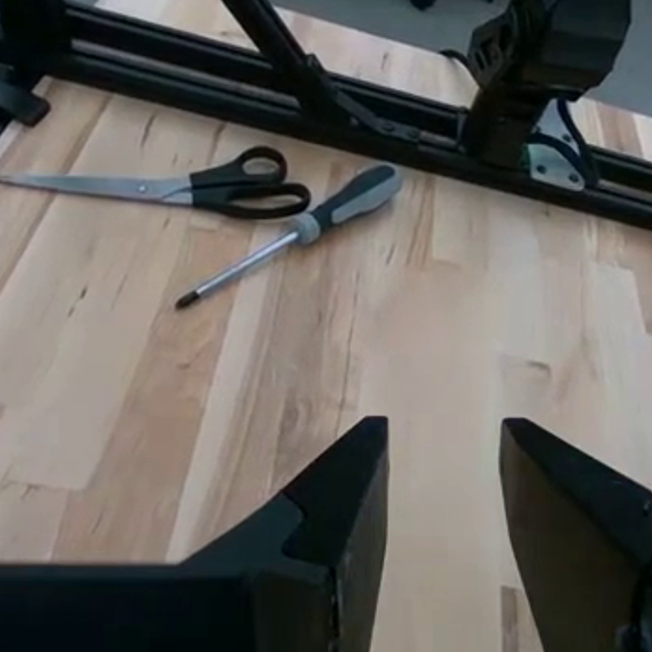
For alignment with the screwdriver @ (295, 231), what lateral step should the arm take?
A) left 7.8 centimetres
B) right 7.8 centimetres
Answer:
A
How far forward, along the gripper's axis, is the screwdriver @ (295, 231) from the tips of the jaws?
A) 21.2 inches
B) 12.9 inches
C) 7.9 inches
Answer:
B
